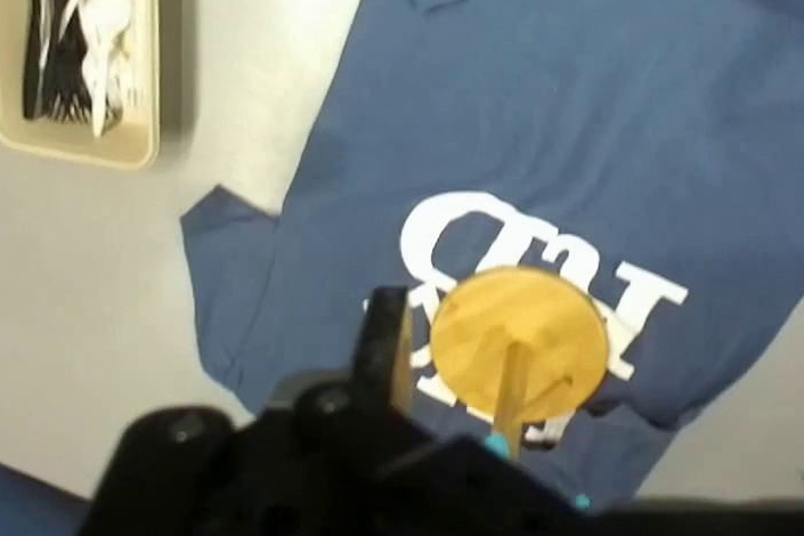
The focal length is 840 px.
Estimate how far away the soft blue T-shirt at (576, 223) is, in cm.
72.5
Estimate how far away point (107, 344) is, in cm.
85.5
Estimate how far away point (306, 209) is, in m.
0.76
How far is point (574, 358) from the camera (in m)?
0.76
